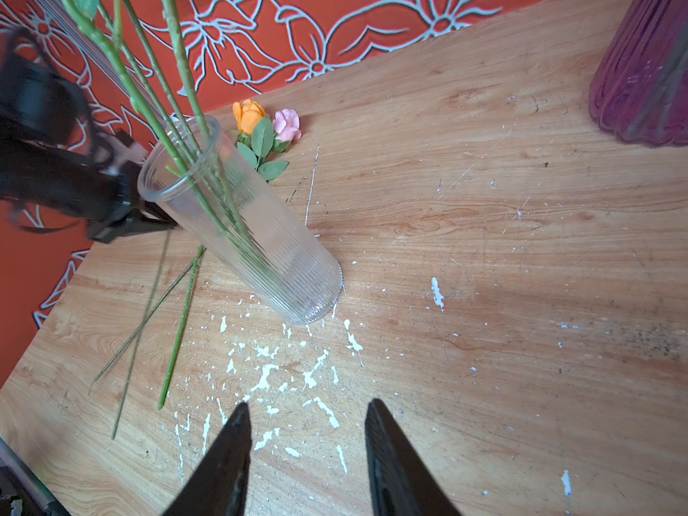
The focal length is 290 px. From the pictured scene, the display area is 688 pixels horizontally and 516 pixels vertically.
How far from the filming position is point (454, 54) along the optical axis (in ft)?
1.435

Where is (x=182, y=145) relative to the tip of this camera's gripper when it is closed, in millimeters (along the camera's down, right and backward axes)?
(-117, -94, -82)

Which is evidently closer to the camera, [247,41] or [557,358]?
[557,358]

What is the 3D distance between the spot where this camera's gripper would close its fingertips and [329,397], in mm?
192

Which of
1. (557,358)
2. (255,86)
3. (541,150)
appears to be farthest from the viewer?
(255,86)

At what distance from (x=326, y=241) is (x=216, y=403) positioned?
21.3 centimetres

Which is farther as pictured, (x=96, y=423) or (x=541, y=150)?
(x=96, y=423)

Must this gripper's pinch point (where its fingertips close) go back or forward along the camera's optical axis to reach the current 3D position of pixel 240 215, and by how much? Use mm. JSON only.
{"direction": "forward", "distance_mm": 102}

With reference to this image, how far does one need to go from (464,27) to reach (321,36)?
24.3 cm

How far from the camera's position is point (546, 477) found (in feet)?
0.675

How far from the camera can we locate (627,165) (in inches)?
11.05

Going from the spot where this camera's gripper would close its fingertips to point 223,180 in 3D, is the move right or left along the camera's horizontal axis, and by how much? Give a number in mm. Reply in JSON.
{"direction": "left", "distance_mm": 66}

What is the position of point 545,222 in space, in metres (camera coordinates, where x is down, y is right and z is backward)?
(-0.031, 0.177, -0.281)

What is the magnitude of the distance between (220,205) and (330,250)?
0.595 ft

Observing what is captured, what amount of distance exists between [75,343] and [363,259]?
1.695 ft

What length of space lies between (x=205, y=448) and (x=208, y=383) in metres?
0.061

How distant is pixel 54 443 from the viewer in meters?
0.360

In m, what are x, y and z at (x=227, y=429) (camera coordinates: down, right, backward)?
(0.044, -0.032, -0.077)

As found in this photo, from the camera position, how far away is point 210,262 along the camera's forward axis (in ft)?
1.376

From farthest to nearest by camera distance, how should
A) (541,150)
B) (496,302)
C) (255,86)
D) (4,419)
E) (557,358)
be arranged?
(255,86) > (4,419) > (541,150) > (496,302) > (557,358)

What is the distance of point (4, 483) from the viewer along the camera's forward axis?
13.76 inches

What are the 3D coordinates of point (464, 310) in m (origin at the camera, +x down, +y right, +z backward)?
(0.043, 0.102, -0.269)

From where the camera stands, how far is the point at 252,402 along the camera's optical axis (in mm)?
295

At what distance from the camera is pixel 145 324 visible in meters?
0.407

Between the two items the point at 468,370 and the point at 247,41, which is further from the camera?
the point at 247,41

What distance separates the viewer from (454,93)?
399 millimetres

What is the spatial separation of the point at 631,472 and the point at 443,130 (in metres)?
0.326
